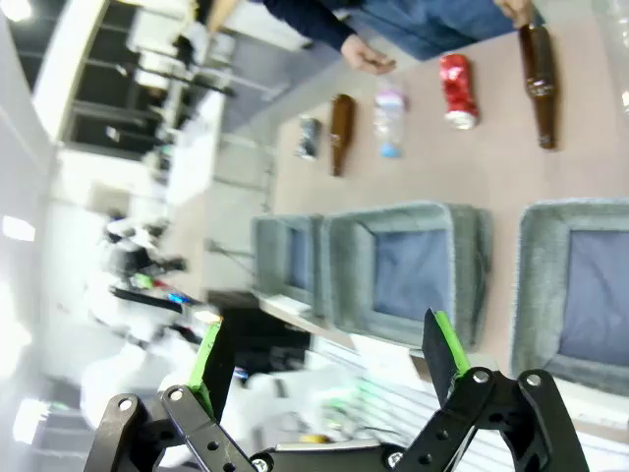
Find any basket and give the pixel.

(536, 285)

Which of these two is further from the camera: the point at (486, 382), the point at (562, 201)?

The point at (562, 201).

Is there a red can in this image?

Yes.

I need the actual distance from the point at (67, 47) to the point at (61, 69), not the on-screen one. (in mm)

298 millimeters.

